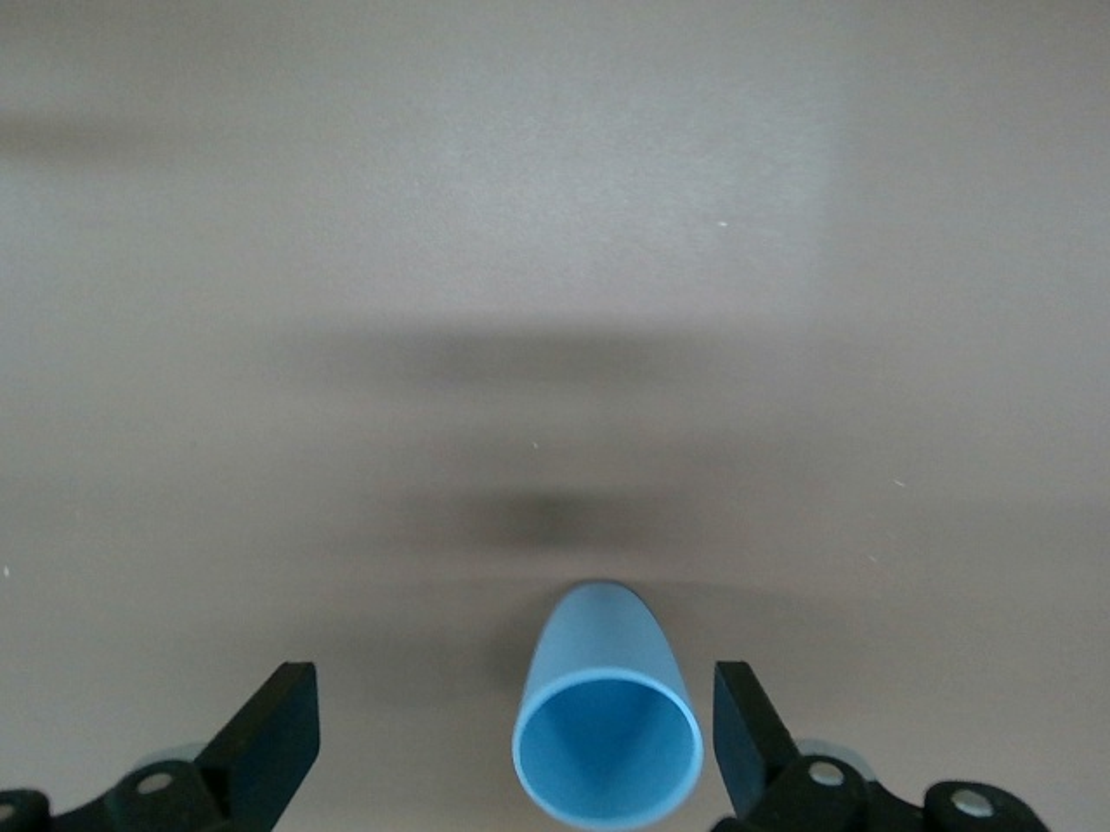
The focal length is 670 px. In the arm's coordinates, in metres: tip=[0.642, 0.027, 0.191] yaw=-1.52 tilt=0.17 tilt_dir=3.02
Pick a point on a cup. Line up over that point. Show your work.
Cup: at (626, 763)
Spot straight below the gripper: (550, 450)
Gap right in the picture ≈ 0.036 m
Gap up in the picture ≈ -0.135 m
Picture right, in the arm's axes = (cos(yaw), sin(yaw)) = (cos(-1.52), sin(-1.52)) = (0.051, -0.999)
Picture up, in the arm's axes = (-sin(yaw), cos(yaw)) = (0.999, 0.051)
Move = gap right × picture right + gap up × picture up = 0.036 × (0.051, -0.999) + (-0.135) × (0.999, 0.051) = (-0.133, -0.043) m
New position = tip + move = (0.642, 0.027) + (-0.133, -0.043) = (0.509, -0.016) m
Length of the move = √((-0.133)² + (-0.043)²) = 0.140 m
Lined up before moving (within 0.02 m)? 0.140 ≥ 0.02, so no
